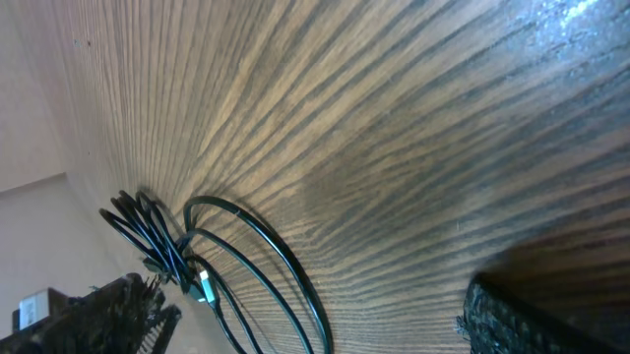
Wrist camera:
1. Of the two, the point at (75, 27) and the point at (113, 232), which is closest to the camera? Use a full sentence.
Of the point at (75, 27) and the point at (113, 232), the camera is closer to the point at (75, 27).
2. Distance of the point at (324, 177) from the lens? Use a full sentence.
The camera sees the point at (324, 177) at a depth of 0.123 m.
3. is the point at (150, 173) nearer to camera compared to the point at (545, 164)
Nope
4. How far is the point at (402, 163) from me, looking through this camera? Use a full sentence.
The range from the camera to the point at (402, 163) is 0.096 m.
